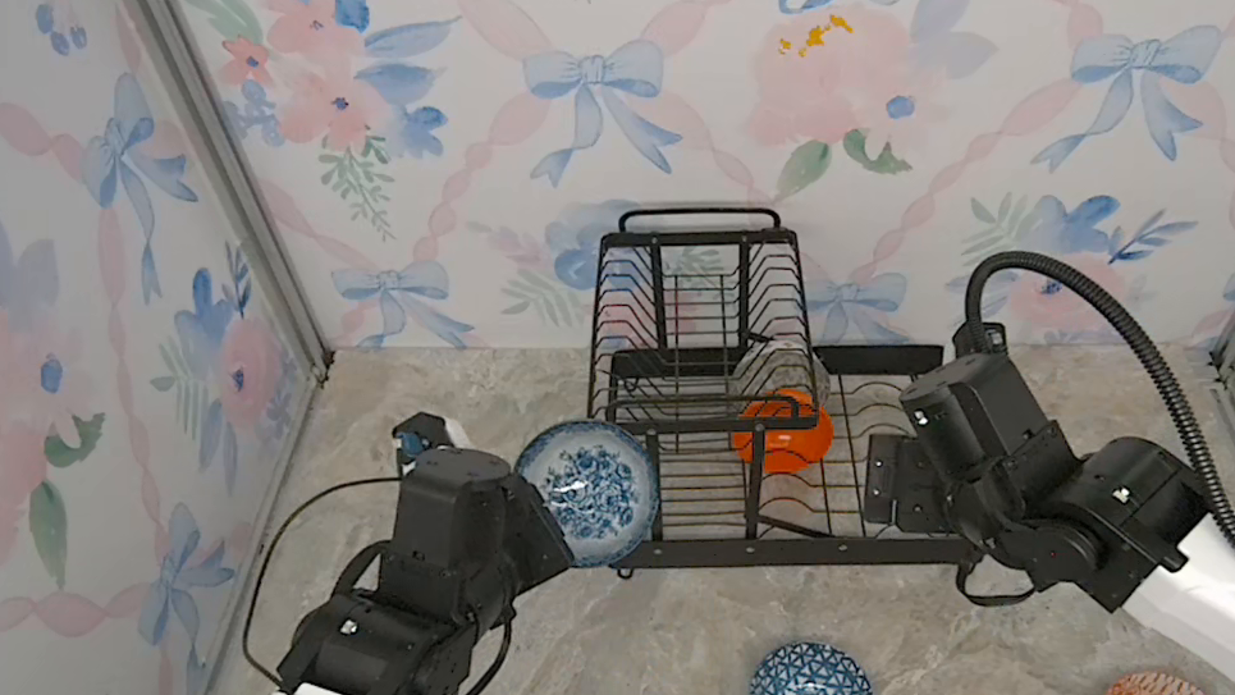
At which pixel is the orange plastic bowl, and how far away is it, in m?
(787, 451), 1.090 m
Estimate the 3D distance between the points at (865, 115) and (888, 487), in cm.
50.8
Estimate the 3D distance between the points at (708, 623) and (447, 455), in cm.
46.1
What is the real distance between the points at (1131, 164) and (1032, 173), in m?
0.106
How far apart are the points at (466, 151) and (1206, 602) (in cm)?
87.0
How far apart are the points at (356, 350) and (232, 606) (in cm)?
36.5
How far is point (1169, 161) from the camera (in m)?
1.046
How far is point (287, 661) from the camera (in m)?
0.506
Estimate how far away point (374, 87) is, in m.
0.978
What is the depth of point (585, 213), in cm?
109.1
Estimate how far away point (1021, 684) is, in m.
0.948
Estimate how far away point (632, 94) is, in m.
0.989
